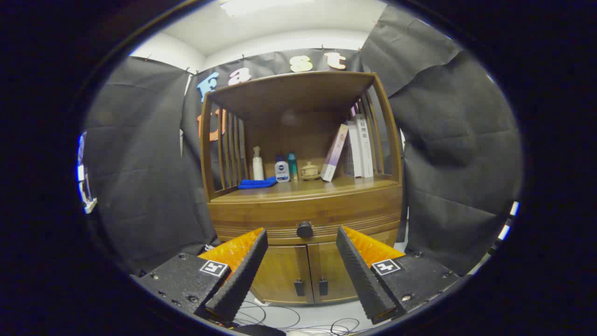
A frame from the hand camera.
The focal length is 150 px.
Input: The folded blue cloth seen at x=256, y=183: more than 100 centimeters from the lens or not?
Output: No
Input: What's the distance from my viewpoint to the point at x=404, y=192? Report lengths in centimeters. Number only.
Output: 89.8
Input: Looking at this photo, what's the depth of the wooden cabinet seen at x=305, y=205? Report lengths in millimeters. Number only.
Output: 351
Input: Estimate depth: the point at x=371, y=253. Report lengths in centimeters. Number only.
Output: 8.5
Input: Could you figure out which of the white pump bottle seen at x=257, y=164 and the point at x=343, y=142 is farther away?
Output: white pump bottle seen at x=257, y=164
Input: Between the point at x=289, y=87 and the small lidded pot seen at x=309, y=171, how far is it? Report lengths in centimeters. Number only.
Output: 38.2
